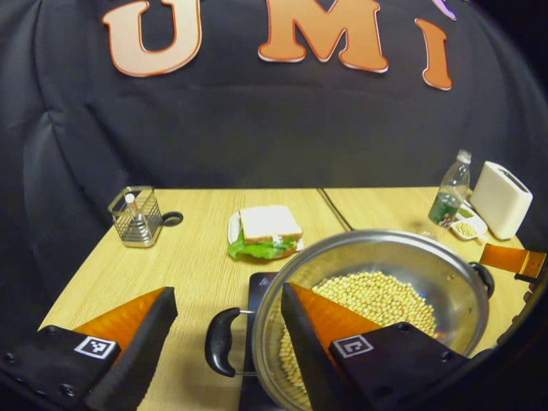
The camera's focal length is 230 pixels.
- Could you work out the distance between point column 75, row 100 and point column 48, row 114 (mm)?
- My estimate is 101 mm.
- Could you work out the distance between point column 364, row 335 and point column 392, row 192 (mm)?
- My estimate is 659 mm.
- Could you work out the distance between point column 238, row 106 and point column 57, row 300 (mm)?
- My estimate is 623 mm.
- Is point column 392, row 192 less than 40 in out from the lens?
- Yes
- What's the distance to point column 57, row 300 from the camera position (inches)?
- Its depth is about 8.5 in.
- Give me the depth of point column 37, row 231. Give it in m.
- It's about 0.372 m away.
